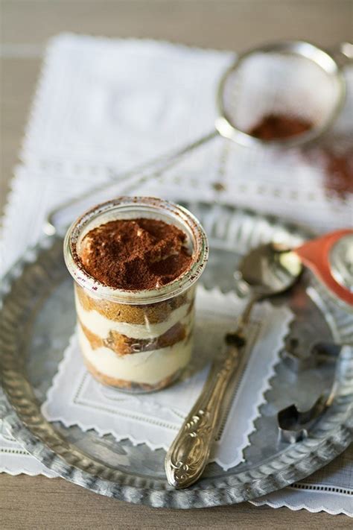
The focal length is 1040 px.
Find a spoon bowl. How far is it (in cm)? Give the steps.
Pixel: (269, 269)
Edge pixels: (240, 276), (301, 262)
Apparent span = sqrt((301 - 240)^2 + (276 - 262)^2) = 63 px
Physical span: about 3.3 cm
Distance = focal length * physical span / apparent span = 1040 * 3.3 / 63 = 54.5 cm
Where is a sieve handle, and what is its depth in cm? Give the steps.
Pixel: (116, 186)
Edge pixels: (43, 228), (216, 133)
Apparent span = sqrt((216 - 43)^2 + (228 - 133)^2) = 197 px
Physical span: about 11.6 cm
Distance = focal length * physical span / apparent span = 1040 * 11.6 / 197 = 61.2 cm
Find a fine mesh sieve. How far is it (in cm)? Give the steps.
Pixel: (243, 108)
Edge pixels: (45, 226), (351, 52)
Apparent span = sqrt((351 - 45)^2 + (226 - 52)^2) = 352 px
Physical span: about 22.8 cm
Distance = focal length * physical span / apparent span = 1040 * 22.8 / 352 = 67.4 cm
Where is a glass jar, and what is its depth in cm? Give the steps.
Pixel: (134, 314)
Edge pixels: (135, 390), (137, 197)
Apparent span = sqrt((137 - 135)^2 + (390 - 197)^2) = 193 px
Physical span: about 9.0 cm
Distance = focal length * physical span / apparent span = 1040 * 9.0 / 193 = 48.5 cm
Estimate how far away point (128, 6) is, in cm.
74.5
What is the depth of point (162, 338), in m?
0.48
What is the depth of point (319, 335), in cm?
53.1
